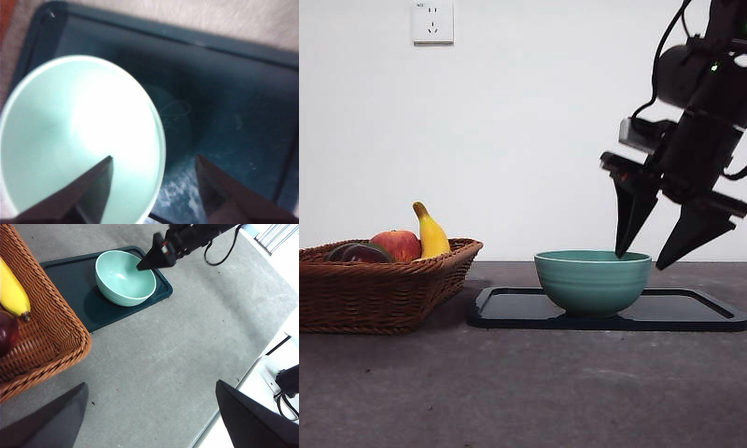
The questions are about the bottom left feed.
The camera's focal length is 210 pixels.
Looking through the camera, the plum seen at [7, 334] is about two hundred sixty-six millimetres away.
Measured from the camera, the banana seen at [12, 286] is three hundred millimetres away.
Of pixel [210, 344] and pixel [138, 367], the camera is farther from pixel [210, 344].
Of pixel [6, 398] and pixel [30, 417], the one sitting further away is pixel [6, 398].
